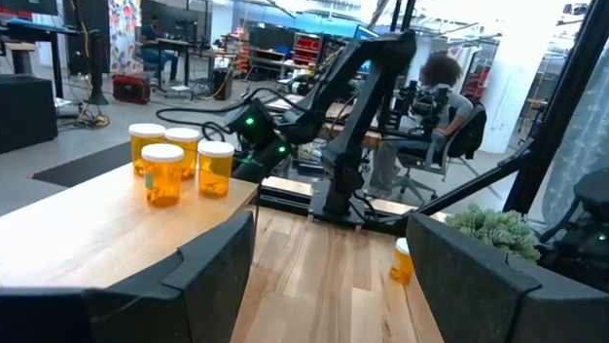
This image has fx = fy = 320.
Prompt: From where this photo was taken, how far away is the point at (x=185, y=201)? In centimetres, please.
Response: 40.1 centimeters

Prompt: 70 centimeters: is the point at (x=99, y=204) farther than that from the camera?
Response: Nope

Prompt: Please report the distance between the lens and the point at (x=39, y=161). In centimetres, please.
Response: 250.0 centimeters

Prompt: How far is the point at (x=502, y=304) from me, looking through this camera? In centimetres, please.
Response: 6.3 centimeters

